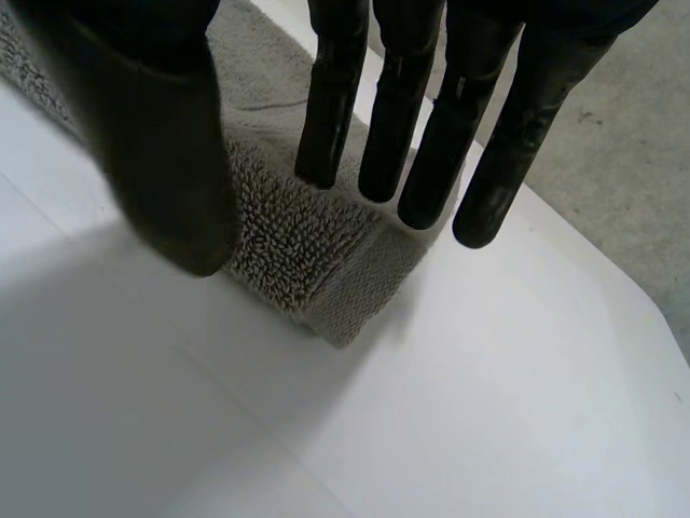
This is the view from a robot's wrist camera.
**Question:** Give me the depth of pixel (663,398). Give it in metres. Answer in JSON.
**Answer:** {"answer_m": 0.316}

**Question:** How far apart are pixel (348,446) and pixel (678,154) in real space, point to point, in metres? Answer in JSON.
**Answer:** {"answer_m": 0.565}

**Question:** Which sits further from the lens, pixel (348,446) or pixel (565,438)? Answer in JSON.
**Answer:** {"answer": "pixel (565,438)"}

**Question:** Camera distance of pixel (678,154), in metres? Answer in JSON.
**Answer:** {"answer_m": 0.494}

